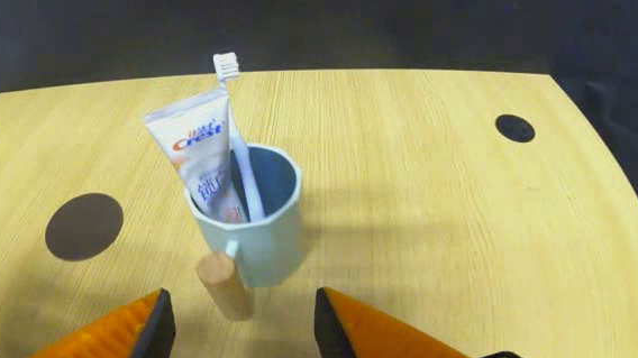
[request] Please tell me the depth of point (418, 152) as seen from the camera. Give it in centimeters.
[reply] 37.6
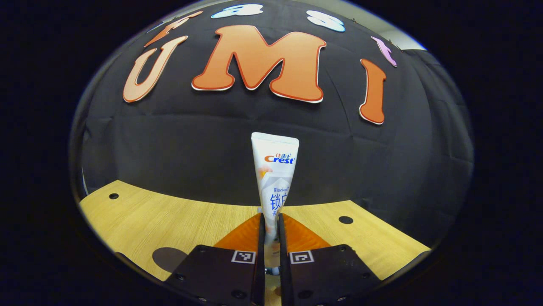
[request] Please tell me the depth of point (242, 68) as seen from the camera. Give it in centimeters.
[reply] 28.8
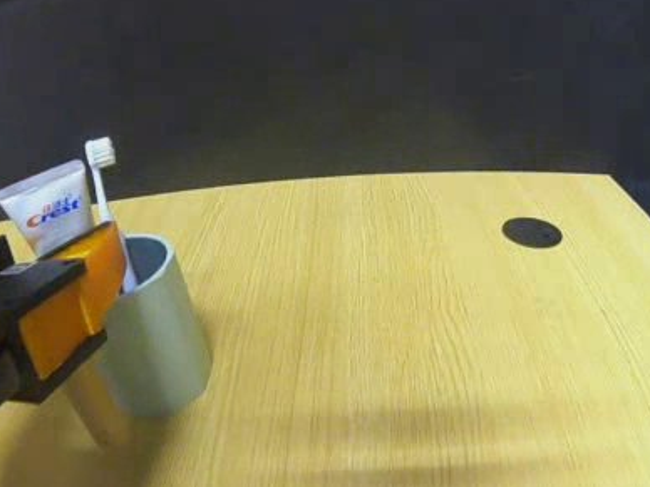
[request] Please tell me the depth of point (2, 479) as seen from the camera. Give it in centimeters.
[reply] 27.1
